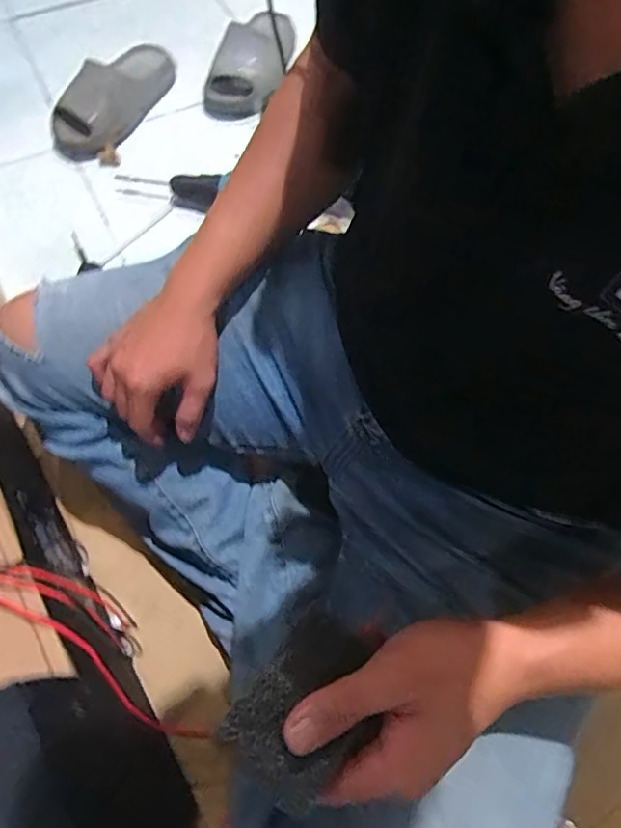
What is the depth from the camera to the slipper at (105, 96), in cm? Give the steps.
Edge pixels: (150, 44), (67, 159)
Physical size parallel to the image plane ≈ 25.4 cm
Size in the image = sqrt((150 - 67)^2 + (159 - 44)^2) = 142 px
Focal length ≈ 550 px
Distance from the camera = focal length * physical size / size in the image = 550 * 25.4 / 142 = 98.4 cm
